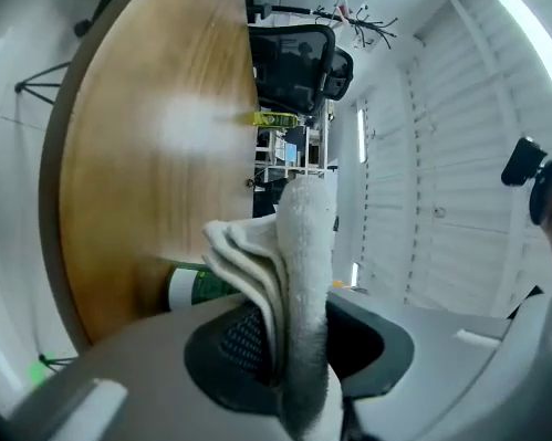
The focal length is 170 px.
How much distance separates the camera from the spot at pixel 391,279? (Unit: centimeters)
It's 263.3 cm away.
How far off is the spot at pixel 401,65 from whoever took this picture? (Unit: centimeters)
Maybe 172.4 cm.
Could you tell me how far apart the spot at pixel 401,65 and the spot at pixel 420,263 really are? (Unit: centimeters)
Close to 344.7 cm.
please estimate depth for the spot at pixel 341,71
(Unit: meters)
The spot at pixel 341,71 sits about 0.614 m away.
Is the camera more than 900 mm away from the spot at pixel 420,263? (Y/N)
Y.
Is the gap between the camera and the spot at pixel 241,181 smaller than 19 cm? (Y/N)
N.
